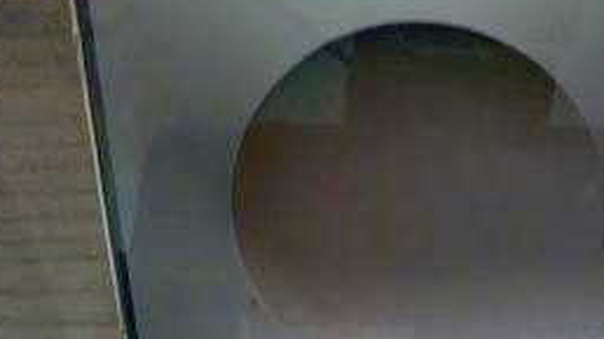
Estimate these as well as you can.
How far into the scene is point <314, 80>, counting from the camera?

around 0.091 m

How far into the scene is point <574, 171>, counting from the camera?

around 0.089 m

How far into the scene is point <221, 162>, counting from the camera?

around 0.096 m

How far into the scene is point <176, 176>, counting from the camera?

around 0.097 m

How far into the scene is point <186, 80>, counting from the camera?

around 0.094 m

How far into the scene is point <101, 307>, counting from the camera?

around 0.111 m

